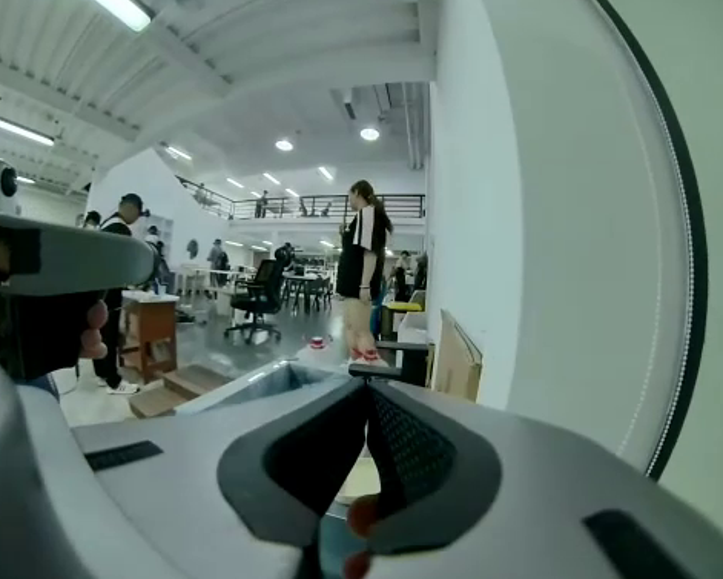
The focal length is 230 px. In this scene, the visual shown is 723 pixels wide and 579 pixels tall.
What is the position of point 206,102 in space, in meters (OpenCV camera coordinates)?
(-1.602, -1.821, 1.619)

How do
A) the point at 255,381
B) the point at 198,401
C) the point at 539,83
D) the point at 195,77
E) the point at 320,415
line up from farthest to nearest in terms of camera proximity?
the point at 195,77, the point at 255,381, the point at 198,401, the point at 539,83, the point at 320,415

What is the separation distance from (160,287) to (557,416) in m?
2.79

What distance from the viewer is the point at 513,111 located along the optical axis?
15.8cm

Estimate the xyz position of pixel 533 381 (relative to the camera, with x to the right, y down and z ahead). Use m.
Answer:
(0.143, 0.082, 0.164)

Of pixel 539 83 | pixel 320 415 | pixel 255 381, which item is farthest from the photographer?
pixel 255 381

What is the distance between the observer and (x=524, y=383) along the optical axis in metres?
0.17

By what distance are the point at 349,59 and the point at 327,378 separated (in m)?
2.18

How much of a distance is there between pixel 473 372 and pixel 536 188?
0.23 meters

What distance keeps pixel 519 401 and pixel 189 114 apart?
3.11 meters

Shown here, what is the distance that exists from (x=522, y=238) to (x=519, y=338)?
0.09 meters

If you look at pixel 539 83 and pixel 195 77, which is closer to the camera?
pixel 539 83

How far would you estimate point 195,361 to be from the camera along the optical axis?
1.96 meters

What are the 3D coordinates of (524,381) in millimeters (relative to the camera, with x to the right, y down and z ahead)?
(135, 82, 167)

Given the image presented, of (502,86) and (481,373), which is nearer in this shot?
(502,86)

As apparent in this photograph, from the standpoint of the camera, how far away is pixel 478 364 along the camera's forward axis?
0.28 m

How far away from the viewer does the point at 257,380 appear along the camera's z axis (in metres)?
0.61

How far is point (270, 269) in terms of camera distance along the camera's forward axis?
2785 mm

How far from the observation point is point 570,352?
15.4 centimetres

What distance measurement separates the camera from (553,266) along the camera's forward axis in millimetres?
157

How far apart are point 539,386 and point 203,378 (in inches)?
87.85

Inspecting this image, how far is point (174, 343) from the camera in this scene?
1898 millimetres

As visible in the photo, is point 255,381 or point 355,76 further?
point 355,76
